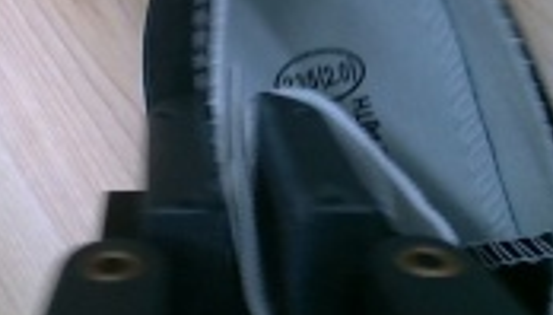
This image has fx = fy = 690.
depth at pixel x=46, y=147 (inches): 7
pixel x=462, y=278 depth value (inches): 3
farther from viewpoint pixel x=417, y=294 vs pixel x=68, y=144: pixel x=68, y=144
